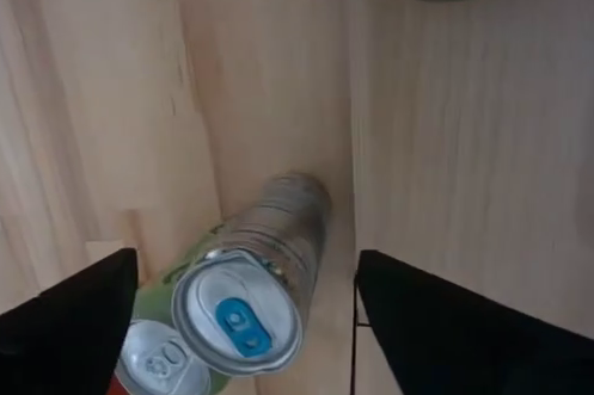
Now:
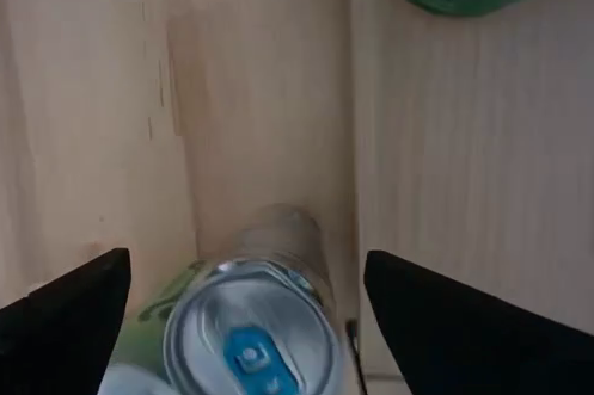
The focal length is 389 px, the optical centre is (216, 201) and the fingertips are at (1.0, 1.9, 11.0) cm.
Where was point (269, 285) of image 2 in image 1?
[247, 268]
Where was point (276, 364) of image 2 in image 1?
[254, 325]
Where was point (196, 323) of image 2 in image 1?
[195, 294]
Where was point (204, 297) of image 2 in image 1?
[198, 276]
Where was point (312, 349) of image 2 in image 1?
[282, 315]
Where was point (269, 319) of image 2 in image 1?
[248, 292]
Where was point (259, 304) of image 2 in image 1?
[240, 282]
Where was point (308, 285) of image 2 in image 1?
[278, 270]
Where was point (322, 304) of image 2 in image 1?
[288, 285]
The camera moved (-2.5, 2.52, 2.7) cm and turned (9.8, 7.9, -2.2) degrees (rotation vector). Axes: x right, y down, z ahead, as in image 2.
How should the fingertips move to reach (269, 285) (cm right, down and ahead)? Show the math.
In image 1: (247, 268)
Lens distortion: small
Without the rotation = (247, 268) rotated by (-9.8, -7.9, 2.2) degrees = (189, 339)
Parallax in x = 189 - 269 = -80 px
Pixels from centre = 189 - 216 = -27 px
Depth = (focal length * move right - pixels from centre * move ahead) / parallax = (389 * (-2.5) - (-27) * 2.7) / (-80) = (-972.5 - (-72.9)) / (-80) = -899.6 / (-80) = 11.2 cm
Right of the camera = (x - centre x) * depth / focal length = (269 - 216) * 11.2 / 389 = 1.5 cm
Down from the camera = (y - centre y) * depth / focal length = (285 - 201) * 11.2 / 389 = 2.4 cm
From the fingertips = (right, down, depth) - fingertips = (1.5, 2.4, 11.2) - (1.0, 1.9, 11.0) = (0.5, 0.5, 0.2) cm
Between the fingers? yes
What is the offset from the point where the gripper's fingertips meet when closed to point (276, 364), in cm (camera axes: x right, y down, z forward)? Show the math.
In image 1: (254, 325)
Lens distortion: small
Without the rotation = (254, 325) rotated by (-9.8, -7.9, 2.2) degrees = (194, 403)
Parallax in x = 194 - 276 = -82 px
Pixels from centre = 194 - 216 = -22 px
Depth = (focal length * move right - pixels from centre * move ahead) / parallax = (389 * (-2.5) - (-22) * 2.7) / (-82) = (-972.5 - (-59.4)) / (-82) = -913.1 / (-82) = 11.1 cm
Right of the camera = (x - centre x) * depth / focal length = (276 - 216) * 11.1 / 389 = 1.7 cm
Down from the camera = (y - centre y) * depth / focal length = (364 - 201) * 11.1 / 389 = 4.7 cm
From the fingertips = (right, down, depth) - fingertips = (1.7, 4.7, 11.1) - (1.0, 1.9, 11.0) = (0.7, 2.8, 0.1) cm
Between the fingers? no
